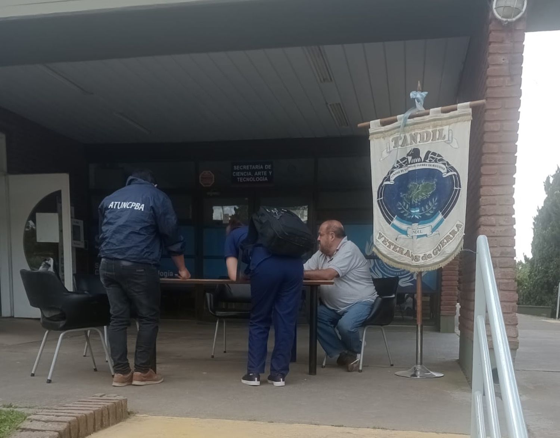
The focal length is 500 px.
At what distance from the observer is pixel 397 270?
7.53 meters

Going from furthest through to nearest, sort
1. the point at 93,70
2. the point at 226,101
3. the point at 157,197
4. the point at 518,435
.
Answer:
the point at 226,101
the point at 93,70
the point at 157,197
the point at 518,435

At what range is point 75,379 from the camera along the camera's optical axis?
3.95 m

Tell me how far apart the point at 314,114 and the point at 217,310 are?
3.16 meters

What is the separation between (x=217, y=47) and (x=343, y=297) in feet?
8.35

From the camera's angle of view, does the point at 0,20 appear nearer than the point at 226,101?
Yes

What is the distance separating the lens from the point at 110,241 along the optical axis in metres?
3.62

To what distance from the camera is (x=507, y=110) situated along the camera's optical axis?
3.62 meters

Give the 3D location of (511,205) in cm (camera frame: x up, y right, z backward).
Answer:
(10, 167, -364)

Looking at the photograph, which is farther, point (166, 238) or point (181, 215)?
point (181, 215)

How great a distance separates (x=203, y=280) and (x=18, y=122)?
16.4ft

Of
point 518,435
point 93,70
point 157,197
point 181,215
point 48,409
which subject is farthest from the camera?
point 181,215

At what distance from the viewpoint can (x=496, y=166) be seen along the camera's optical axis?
366 cm

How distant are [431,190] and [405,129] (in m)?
0.52

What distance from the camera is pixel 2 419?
9.28 ft

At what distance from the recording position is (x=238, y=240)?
3.84 metres

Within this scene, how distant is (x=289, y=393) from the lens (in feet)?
11.7

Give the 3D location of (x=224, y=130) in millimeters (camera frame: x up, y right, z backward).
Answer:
(1363, -859, -7766)

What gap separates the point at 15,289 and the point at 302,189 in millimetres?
4587

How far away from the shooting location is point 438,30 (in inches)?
167

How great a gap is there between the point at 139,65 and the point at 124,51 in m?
0.55

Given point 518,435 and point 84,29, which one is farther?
point 84,29

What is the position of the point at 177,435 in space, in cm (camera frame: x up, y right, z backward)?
(-116, -55, -269)
